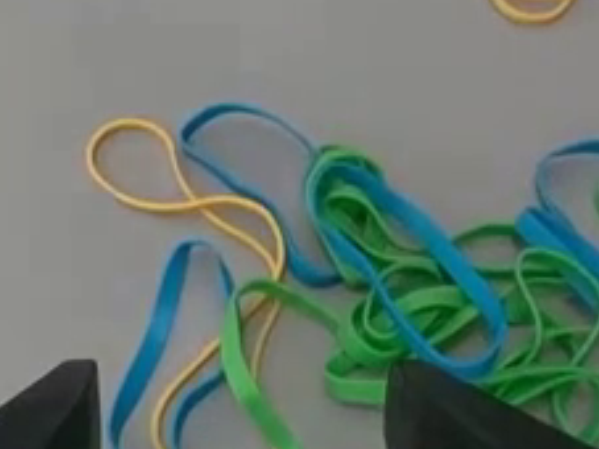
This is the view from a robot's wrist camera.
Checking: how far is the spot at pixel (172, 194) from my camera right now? 27.2 cm
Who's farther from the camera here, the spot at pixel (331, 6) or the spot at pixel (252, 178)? the spot at pixel (331, 6)
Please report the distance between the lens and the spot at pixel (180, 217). 26.8 cm
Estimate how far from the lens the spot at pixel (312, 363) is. 24.7 cm
